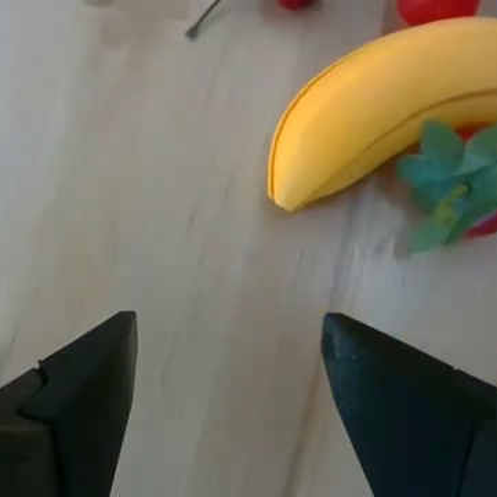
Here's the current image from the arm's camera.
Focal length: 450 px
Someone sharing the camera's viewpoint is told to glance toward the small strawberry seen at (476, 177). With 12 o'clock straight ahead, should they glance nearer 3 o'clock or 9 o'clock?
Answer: 3 o'clock
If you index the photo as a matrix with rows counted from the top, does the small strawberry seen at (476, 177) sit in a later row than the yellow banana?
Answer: yes
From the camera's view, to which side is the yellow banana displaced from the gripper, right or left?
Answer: right
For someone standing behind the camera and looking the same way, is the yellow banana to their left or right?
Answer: right
